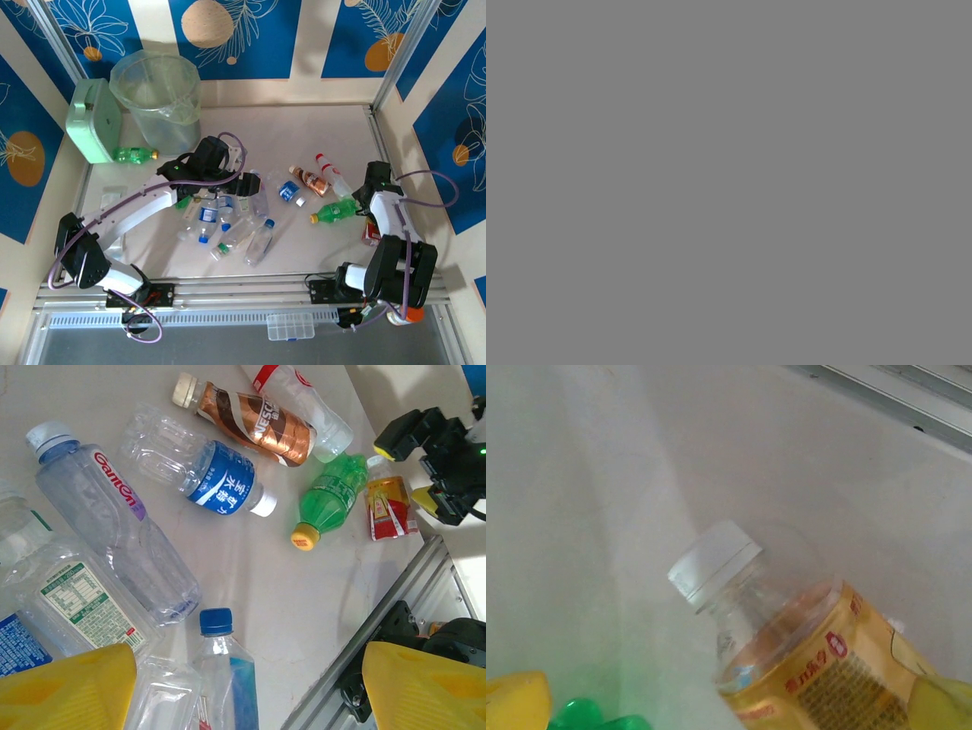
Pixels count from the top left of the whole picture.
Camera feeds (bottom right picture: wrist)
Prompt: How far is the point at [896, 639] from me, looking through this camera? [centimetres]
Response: roughly 11 cm

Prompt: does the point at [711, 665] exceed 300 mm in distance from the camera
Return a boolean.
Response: false

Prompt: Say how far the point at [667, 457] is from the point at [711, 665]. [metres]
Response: roughly 0.09 m

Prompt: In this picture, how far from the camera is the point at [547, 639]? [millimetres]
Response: roughly 156 mm

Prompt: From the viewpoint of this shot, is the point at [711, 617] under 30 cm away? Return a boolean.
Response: true

